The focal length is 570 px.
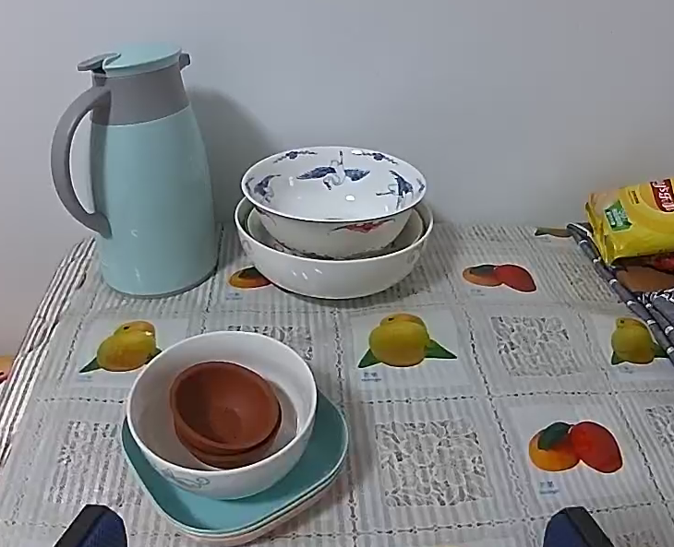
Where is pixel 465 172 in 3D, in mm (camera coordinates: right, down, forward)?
(158, -128, 686)

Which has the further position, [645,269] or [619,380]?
[645,269]

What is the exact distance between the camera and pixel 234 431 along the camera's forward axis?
35.5cm

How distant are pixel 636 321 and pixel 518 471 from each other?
0.255m

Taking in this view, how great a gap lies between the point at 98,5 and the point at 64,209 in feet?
0.834

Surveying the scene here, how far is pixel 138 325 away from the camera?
0.509 m

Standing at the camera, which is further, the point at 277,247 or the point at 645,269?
the point at 645,269

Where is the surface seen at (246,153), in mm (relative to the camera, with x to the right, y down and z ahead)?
(-102, -140, 642)

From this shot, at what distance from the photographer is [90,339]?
493 millimetres

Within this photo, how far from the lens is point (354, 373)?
18.63 inches

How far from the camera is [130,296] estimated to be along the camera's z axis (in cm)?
55.8

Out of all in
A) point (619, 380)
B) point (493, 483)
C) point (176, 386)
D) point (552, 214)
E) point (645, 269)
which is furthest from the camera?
point (552, 214)

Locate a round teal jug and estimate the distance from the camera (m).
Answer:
(150,179), 0.497 m

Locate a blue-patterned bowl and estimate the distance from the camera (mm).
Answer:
[334, 196], 633 mm

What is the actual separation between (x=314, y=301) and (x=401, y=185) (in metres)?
0.154

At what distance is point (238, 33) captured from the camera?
568mm

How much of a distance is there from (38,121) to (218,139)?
0.216 m

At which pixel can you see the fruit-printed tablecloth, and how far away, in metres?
(438, 455), 0.401 metres

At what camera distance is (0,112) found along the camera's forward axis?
56.6 centimetres

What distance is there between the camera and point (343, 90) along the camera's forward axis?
0.617 m
